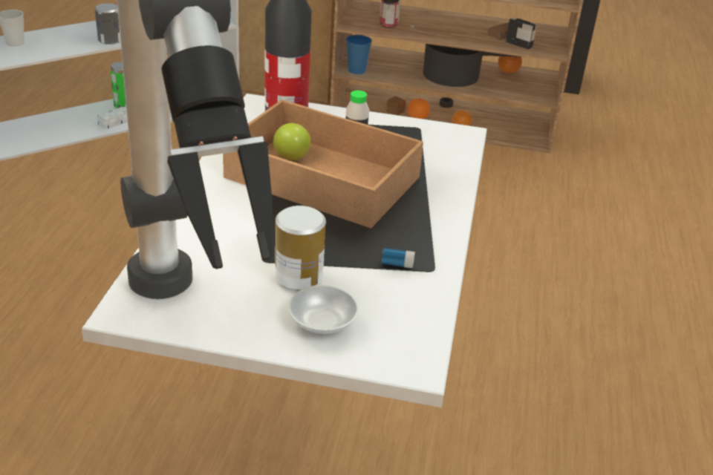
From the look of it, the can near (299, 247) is 130cm from the camera.
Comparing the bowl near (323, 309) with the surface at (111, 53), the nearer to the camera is the bowl near (323, 309).
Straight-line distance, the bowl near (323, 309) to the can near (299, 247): 10cm.
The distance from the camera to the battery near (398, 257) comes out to 140cm.
